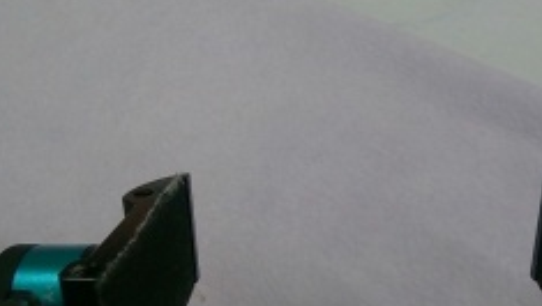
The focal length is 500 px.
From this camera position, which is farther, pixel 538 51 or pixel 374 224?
pixel 538 51

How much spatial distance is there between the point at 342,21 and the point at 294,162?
0.108 meters

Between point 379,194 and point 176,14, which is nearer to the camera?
point 379,194

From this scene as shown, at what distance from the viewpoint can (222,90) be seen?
0.241m

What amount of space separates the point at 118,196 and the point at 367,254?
0.098 metres

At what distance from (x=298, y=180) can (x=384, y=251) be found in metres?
0.045

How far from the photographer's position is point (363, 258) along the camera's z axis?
0.167m

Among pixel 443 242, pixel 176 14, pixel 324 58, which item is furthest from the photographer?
pixel 176 14

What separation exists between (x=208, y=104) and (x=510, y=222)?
0.138 meters

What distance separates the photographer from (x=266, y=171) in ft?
0.658

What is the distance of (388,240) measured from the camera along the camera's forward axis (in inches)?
6.71

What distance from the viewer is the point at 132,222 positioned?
0.086m

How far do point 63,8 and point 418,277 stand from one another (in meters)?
0.262

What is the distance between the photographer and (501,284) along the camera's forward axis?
15.4 cm

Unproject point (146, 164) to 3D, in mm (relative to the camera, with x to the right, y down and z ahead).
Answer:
(-50, 5, 210)

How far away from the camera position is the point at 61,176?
21.0 centimetres

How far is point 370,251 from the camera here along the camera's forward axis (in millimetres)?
168

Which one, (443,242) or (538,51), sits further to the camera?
(538,51)

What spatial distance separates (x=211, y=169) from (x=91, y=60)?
0.108 meters

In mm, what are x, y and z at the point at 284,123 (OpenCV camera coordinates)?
(7, -13, 220)

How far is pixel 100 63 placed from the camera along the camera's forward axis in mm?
267

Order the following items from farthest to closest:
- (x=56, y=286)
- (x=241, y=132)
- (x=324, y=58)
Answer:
(x=324, y=58) → (x=241, y=132) → (x=56, y=286)

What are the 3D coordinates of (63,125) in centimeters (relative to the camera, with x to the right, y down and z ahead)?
(-9.2, -1.2, 23.4)
